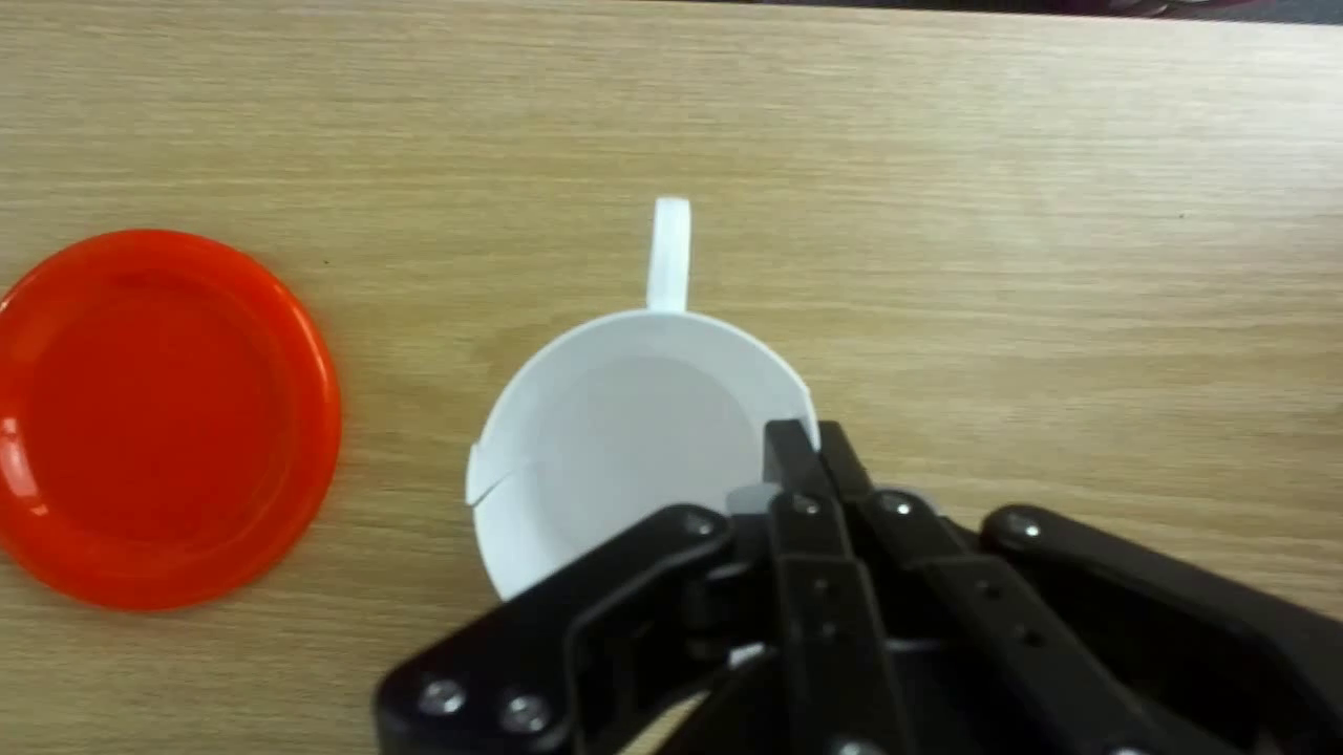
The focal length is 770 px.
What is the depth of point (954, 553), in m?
0.111
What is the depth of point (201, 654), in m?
0.281
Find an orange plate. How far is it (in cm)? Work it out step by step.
Location: (157, 419)
Edges: (171, 231), (171, 609)
Size in pixels = 609 - 231 = 378 px
Real size ~ 13.6 cm
Depth = focal length * real size / size in pixels = 770 * 13.6 / 378 = 27.7 cm
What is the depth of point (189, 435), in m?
0.280
